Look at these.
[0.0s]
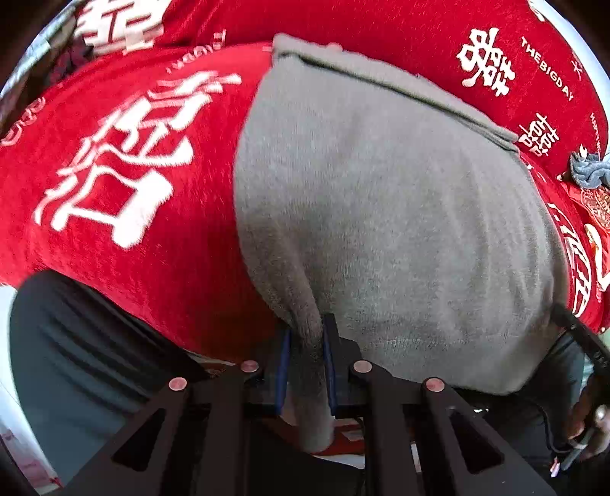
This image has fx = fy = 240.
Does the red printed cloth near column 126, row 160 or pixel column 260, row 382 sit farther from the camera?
The red printed cloth near column 126, row 160
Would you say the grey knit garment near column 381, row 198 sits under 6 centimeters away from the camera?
No
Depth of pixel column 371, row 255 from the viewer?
Around 12.2 centimeters
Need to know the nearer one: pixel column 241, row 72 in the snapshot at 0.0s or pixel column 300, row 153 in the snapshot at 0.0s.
Pixel column 300, row 153 in the snapshot at 0.0s
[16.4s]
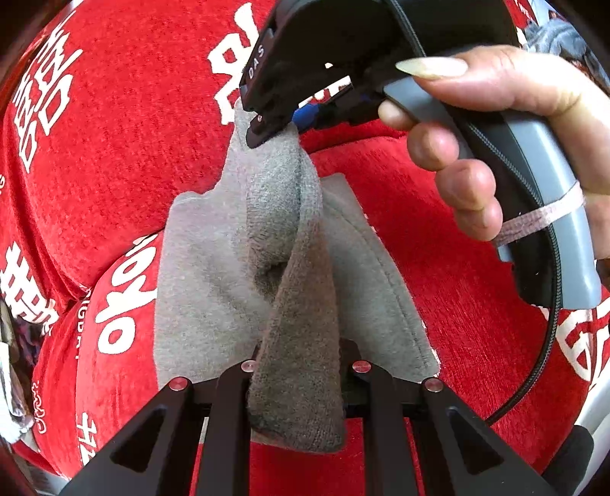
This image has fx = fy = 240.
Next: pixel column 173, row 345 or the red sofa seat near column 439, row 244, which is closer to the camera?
Pixel column 173, row 345
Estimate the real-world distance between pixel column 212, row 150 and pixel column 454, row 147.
Around 29.7 centimeters
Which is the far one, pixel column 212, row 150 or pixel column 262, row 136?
Pixel column 212, row 150
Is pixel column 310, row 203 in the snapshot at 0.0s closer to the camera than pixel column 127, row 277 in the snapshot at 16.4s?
Yes
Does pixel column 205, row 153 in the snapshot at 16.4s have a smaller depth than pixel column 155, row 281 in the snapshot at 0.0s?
No
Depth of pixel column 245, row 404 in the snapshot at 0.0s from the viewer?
Around 6.3 centimeters
